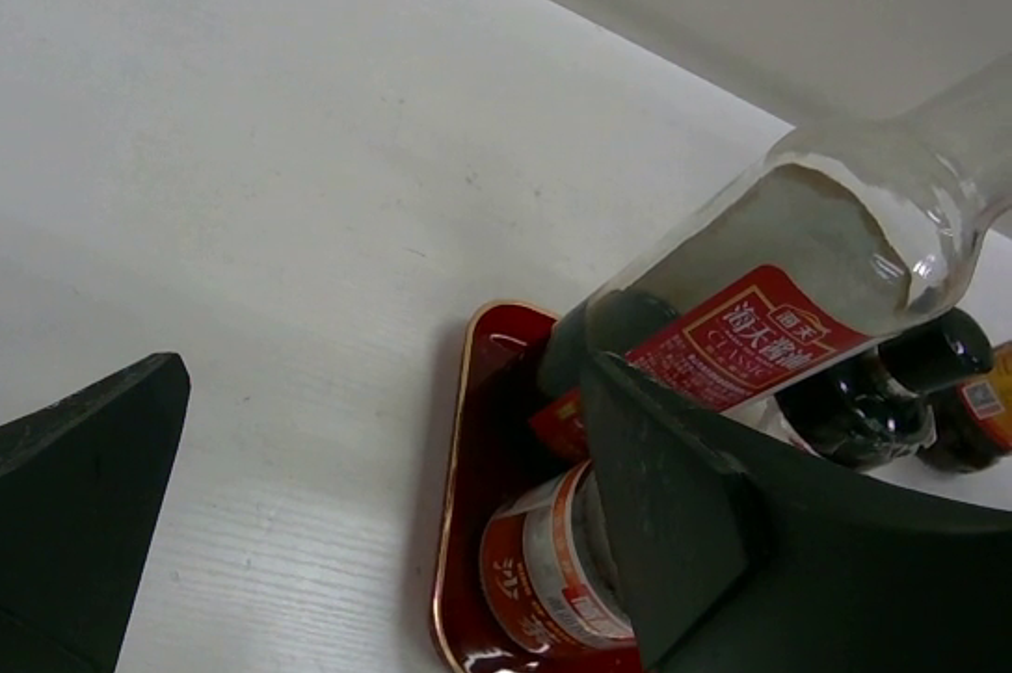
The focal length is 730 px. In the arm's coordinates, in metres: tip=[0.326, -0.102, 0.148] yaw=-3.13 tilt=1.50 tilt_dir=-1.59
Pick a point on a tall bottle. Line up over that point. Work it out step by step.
Tall bottle: pixel (845, 240)
Where the gripper would land: (220, 544)
Gap right in the picture ≈ 0.116 m
Gap up in the picture ≈ 0.046 m
Picture right, in the arm's axes = (cos(yaw), sin(yaw)) = (cos(-3.13), sin(-3.13)) = (-1.000, -0.012)
Picture up, in the arm's axes = (-sin(yaw), cos(yaw)) = (0.012, -1.000)
Move = gap right * picture right + gap up * picture up = 0.116 * (-1.000, -0.012) + 0.046 * (0.012, -1.000) = (-0.115, -0.047) m
New position = tip + move = (0.326, -0.102) + (-0.115, -0.047) = (0.211, -0.149) m
Length of the move = sqrt((-0.115)^2 + (-0.047)^2) = 0.124 m
Lined up to begin with (within 0.02 m)? 0.124 >= 0.02, so no
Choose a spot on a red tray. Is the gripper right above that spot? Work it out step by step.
Red tray: pixel (497, 463)
Where the gripper would land: (220, 544)
Gap right in the picture ≈ 0.105 m
Gap up in the picture ≈ 0.041 m
Picture right, in the arm's axes = (cos(yaw), sin(yaw)) = (cos(-3.13), sin(-3.13)) = (-1.000, -0.012)
Picture up, in the arm's axes = (-sin(yaw), cos(yaw)) = (0.012, -1.000)
Move = gap right * picture right + gap up * picture up = 0.105 * (-1.000, -0.012) + 0.041 * (0.012, -1.000) = (-0.105, -0.042) m
New position = tip + move = (0.326, -0.102) + (-0.105, -0.042) = (0.221, -0.144) m
Length of the move = sqrt((-0.105)^2 + (-0.042)^2) = 0.113 m
Lined up (within 0.02 m)? 0.113 >= 0.02, so no
